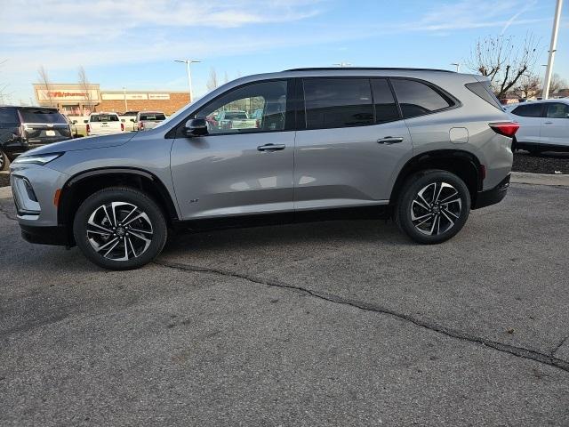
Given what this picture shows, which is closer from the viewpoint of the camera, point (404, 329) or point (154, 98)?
point (404, 329)

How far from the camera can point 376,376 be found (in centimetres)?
248

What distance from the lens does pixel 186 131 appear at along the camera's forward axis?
13.3 feet

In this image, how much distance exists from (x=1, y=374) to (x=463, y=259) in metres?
3.90

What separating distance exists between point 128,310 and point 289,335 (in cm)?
132

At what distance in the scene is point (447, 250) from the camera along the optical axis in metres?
4.59

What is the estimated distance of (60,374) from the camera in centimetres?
258

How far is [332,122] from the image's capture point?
4383 mm

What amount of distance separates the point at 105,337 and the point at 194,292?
861 mm

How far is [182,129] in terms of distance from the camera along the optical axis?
4121mm

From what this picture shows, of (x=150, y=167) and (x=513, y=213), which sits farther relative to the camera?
(x=513, y=213)

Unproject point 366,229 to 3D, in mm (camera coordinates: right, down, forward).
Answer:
(1027, 205, 5441)

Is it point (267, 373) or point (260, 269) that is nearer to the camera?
point (267, 373)

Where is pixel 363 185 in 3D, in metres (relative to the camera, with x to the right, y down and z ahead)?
(0.81, -0.29, 4.50)

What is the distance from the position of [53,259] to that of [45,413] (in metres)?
2.78

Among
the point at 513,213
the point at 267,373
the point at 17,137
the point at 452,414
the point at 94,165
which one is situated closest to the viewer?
the point at 452,414

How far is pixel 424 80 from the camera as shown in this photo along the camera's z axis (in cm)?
468

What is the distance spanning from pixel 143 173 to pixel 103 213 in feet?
1.78

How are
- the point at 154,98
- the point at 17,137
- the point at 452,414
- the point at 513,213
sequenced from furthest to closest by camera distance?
the point at 154,98 → the point at 17,137 → the point at 513,213 → the point at 452,414

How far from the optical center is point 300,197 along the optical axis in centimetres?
439

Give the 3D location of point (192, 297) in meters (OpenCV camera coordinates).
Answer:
(-0.76, 0.69, 3.59)

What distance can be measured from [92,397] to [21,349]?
2.87ft

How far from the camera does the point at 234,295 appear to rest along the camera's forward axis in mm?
3596
